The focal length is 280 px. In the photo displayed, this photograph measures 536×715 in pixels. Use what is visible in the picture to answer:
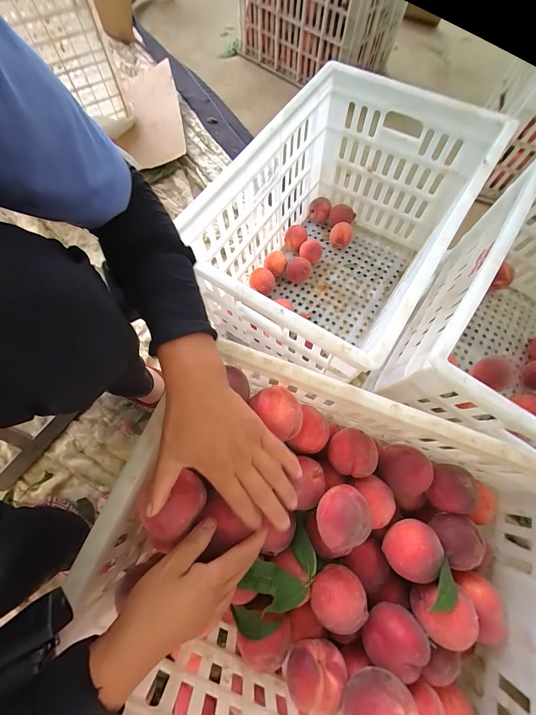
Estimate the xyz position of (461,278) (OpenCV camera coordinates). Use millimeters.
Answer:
(352, -144, 500)

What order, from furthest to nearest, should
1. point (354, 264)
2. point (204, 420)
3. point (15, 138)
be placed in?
point (354, 264), point (204, 420), point (15, 138)

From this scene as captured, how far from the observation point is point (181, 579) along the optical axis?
244 mm

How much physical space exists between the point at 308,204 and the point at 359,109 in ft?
0.702

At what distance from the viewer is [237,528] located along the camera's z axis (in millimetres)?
299

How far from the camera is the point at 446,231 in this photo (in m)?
0.375

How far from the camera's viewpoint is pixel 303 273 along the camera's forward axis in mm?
643

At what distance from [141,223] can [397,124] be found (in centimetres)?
58.1

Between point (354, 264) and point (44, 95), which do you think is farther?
point (354, 264)

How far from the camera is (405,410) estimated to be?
1.029 feet

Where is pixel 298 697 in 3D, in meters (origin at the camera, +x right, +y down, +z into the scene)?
(0.033, 0.366, 0.297)

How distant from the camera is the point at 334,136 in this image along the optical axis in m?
0.610

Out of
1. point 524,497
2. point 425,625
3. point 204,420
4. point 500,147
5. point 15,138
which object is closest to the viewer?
point 15,138

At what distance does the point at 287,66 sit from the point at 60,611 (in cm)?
153.4

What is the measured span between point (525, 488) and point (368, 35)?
4.642 feet

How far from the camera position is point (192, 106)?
92.1 centimetres

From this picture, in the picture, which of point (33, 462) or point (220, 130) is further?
point (220, 130)

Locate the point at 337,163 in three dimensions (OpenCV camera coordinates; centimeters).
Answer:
(16.8, -46.8, 66.4)

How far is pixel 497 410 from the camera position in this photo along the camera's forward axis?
1.082ft

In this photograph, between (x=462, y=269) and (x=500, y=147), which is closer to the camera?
(x=500, y=147)

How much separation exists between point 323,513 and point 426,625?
0.175 meters

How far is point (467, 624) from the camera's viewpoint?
0.306m

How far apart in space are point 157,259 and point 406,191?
0.628 metres
